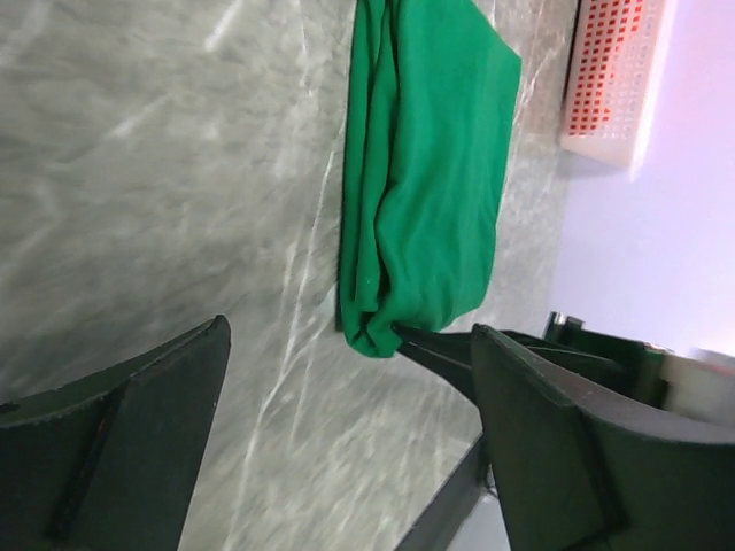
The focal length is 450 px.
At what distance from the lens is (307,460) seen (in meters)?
0.250

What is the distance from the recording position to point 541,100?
52.5 centimetres

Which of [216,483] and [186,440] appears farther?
[216,483]

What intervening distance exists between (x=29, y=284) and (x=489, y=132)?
0.294m

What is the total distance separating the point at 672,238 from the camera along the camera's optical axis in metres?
0.778

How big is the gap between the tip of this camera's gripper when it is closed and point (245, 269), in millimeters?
59

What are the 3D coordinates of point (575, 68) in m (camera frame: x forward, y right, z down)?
(0.604, 0.285, -0.285)

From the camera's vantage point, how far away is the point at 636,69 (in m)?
0.545

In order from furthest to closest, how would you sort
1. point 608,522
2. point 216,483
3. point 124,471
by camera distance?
point 216,483 → point 124,471 → point 608,522

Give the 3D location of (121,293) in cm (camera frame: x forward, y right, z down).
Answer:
(14.0, -7.7, 0.5)

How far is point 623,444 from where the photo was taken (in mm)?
61

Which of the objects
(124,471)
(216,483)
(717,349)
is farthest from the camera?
(717,349)

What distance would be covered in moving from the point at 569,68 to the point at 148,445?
27.18 inches

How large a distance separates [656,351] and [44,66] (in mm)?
216

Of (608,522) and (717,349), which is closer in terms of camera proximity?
(608,522)

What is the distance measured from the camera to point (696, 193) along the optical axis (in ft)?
2.455

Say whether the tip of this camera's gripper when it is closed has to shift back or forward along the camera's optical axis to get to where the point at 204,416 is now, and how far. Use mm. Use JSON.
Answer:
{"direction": "back", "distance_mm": 21}

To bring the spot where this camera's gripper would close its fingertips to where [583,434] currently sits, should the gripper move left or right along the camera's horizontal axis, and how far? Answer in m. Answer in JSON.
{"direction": "right", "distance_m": 0.041}

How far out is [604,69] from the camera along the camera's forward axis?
22.61 inches

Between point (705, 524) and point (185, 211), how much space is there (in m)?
0.153

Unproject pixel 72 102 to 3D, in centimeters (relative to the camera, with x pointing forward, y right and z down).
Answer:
(11.8, -7.8, -4.7)

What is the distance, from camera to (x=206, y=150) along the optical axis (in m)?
0.156

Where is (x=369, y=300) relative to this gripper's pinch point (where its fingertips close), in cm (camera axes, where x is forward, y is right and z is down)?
(8.2, 0.8, -0.7)

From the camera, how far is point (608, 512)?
6.5cm

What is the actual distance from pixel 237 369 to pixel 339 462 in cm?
12.7

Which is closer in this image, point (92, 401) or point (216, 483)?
point (92, 401)

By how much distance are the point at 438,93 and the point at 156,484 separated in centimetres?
22.4
